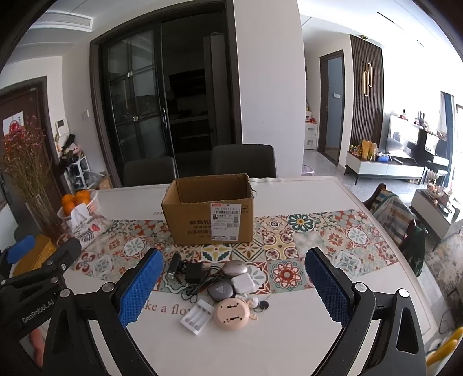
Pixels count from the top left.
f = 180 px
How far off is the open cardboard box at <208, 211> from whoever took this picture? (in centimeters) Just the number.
44.1
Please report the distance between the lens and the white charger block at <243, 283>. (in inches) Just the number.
14.4
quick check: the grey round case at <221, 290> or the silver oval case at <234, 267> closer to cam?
grey round case
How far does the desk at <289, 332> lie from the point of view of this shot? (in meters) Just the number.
0.275
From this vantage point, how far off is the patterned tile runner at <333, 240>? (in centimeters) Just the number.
48.0
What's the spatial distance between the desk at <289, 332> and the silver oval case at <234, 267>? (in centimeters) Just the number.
20.3
